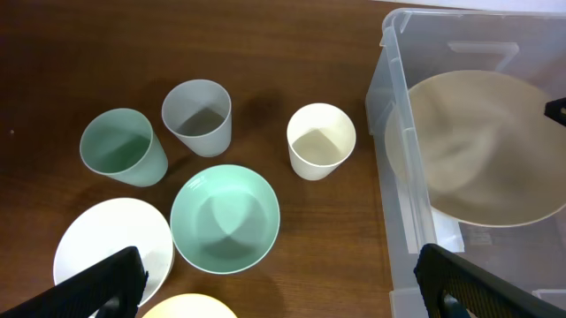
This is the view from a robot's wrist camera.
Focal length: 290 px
The z-distance from the camera to pixel column 91, row 236 is 0.320 metres.
The depth of pixel column 374, row 55 is 0.473 metres.
Taking depth into account, pixel column 91, row 236 and pixel column 493, row 66 are 0.548 metres apart.
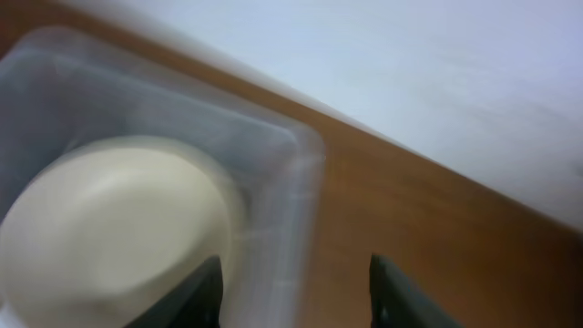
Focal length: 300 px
The z-distance from the camera to pixel column 291, row 112 is 0.434 metres.
The depth of pixel column 335, row 201 is 0.413 metres.
Taking depth into account, pixel column 344, row 25 and pixel column 140, row 174 are 0.283 metres apart.
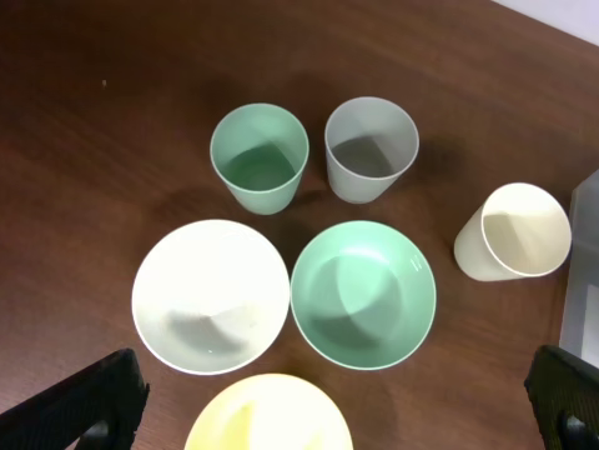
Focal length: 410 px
The z-distance from the camera to pixel column 214, row 315 is 0.358 metres.
The depth of pixel column 36, row 224 is 0.388 metres.
Taking depth into account, pixel column 563, row 320 and pixel column 427, row 164 are 0.203 metres apart.
